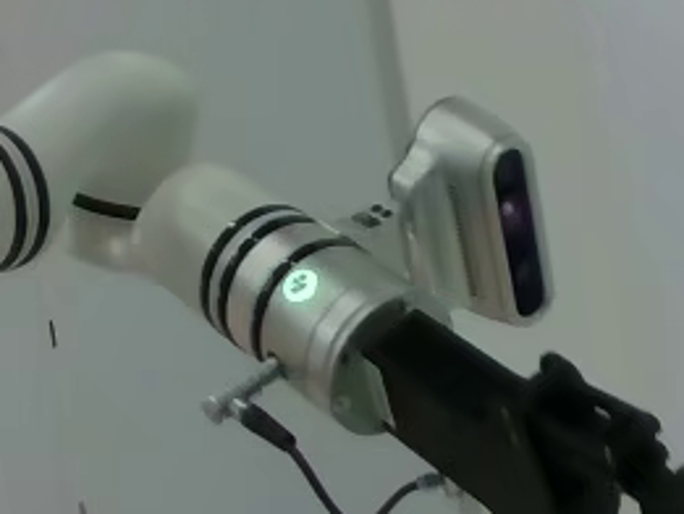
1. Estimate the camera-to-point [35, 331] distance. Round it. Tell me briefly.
Somewhere near 5 feet.
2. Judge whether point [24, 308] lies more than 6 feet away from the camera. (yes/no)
no
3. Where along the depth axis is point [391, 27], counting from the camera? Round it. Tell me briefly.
Approximately 5 feet.
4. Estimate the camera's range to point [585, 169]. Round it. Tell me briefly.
It's about 4 feet away.
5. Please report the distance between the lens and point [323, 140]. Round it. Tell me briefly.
I'd say 5 feet.
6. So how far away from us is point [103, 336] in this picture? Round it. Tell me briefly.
About 5 feet from the camera.
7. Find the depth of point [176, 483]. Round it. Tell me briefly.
About 5 feet from the camera.
